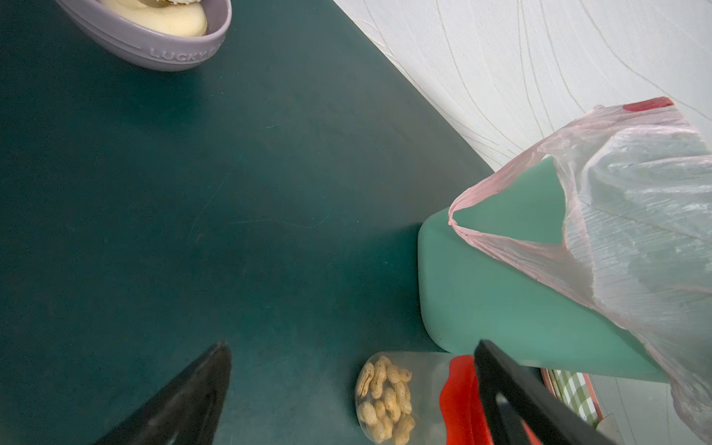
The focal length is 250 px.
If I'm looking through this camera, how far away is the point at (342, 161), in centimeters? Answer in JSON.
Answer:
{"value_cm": 32.3}
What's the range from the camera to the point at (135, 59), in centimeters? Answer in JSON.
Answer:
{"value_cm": 17.5}
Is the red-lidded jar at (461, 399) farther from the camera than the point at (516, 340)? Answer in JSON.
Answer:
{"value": false}
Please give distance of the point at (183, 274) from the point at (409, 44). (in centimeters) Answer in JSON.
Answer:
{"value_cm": 51.9}
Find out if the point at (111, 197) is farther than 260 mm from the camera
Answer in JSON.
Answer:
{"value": false}
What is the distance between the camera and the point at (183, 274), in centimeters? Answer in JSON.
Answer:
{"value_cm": 18.3}
